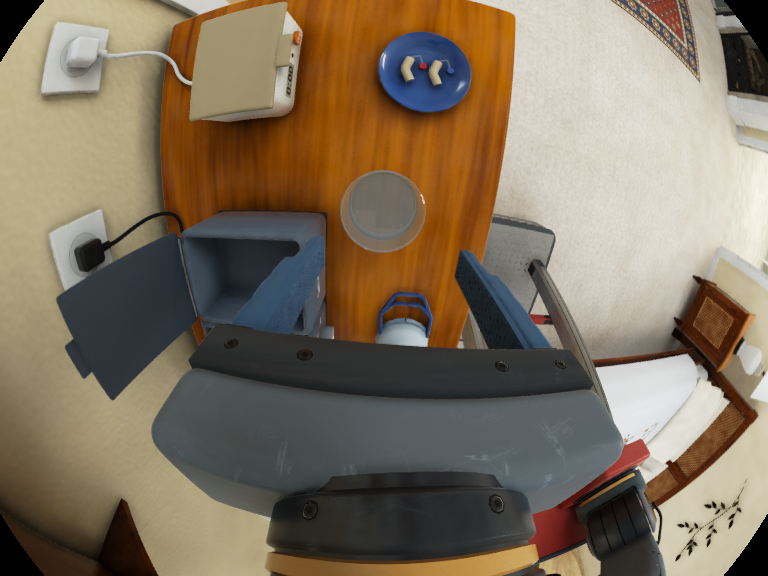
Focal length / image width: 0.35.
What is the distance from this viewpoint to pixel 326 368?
6.8 cm

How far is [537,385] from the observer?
0.219ft

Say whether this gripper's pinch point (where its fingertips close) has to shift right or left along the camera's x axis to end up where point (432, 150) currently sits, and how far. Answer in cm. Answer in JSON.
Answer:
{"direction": "right", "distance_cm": 4.8}

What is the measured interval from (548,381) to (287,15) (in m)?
0.332

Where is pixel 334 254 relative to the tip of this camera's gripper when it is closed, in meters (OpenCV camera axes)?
(-0.068, -0.018, 0.124)

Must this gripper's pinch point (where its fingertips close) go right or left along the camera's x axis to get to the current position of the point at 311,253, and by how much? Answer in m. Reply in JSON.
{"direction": "left", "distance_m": 0.052}

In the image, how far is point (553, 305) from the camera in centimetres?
84.1

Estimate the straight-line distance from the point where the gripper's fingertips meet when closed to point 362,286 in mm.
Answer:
151

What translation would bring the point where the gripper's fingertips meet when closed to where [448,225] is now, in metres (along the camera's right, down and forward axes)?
(0.072, -0.051, 0.105)

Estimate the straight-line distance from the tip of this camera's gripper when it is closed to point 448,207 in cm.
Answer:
13.7

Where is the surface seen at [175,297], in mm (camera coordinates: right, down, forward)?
(-227, 10, 231)

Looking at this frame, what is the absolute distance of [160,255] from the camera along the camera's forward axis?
0.662ft

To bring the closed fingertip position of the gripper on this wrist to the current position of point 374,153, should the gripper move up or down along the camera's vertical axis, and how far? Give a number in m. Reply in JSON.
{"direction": "up", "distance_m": 0.125}

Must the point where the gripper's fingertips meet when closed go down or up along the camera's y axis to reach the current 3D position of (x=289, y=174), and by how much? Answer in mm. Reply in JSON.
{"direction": "up", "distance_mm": 109}

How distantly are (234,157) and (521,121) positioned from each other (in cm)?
116.3

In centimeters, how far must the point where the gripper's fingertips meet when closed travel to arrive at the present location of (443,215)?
13.4

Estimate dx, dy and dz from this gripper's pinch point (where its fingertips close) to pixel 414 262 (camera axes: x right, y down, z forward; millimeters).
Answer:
(33, -8, 129)

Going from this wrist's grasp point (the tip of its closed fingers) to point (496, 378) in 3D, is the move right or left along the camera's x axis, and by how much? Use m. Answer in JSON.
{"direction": "right", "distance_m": 0.026}

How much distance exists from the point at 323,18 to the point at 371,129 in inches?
6.29

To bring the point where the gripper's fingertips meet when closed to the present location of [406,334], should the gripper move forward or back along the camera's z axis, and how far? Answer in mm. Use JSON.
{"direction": "forward", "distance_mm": 150}
